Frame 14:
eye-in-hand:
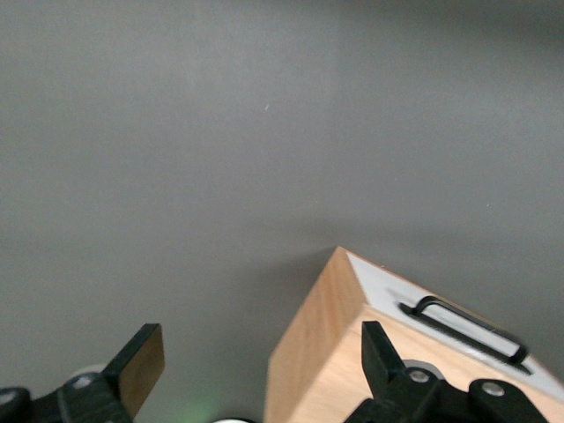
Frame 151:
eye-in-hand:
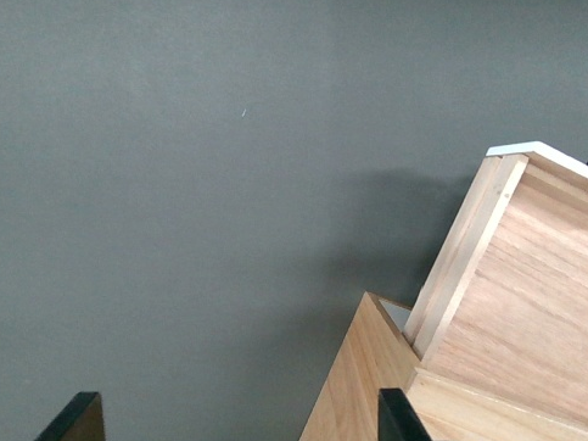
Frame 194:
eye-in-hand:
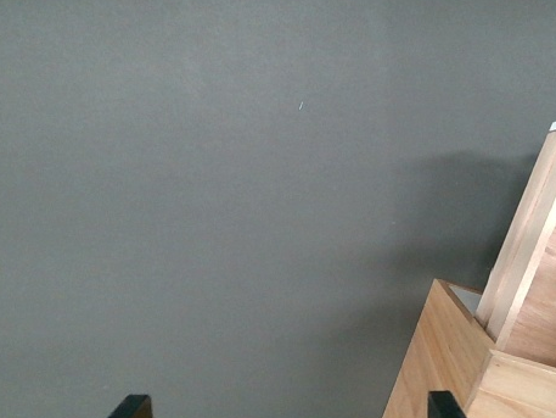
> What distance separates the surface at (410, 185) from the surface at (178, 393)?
~0.394 m
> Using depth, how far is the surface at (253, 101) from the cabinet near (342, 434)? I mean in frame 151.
~0.368 m
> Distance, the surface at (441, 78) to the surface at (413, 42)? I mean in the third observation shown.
~0.050 m
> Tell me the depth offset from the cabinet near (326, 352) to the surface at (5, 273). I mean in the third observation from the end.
~0.193 m
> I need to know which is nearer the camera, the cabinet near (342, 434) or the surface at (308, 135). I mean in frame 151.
the cabinet near (342, 434)
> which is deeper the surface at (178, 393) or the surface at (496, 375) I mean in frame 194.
the surface at (178, 393)
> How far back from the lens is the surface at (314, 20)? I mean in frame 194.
~0.524 m
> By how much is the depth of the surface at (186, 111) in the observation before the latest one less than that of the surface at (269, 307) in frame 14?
0.082 m
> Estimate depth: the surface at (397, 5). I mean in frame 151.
~0.526 m
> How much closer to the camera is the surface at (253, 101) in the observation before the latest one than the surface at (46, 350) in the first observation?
0.107 m
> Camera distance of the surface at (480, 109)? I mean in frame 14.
~0.528 m
